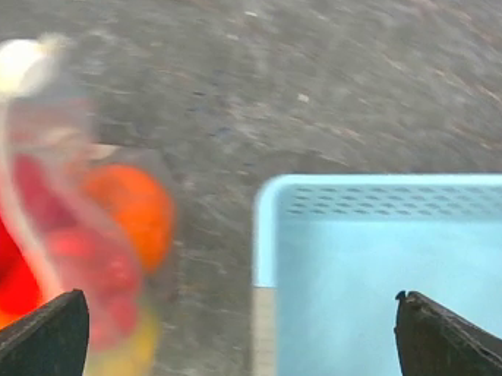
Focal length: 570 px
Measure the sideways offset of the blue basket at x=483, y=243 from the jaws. 17.2cm right.
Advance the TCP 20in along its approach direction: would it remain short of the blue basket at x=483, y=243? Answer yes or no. No.
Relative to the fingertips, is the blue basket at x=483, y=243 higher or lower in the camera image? Higher.
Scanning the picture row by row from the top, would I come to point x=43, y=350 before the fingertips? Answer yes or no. No.
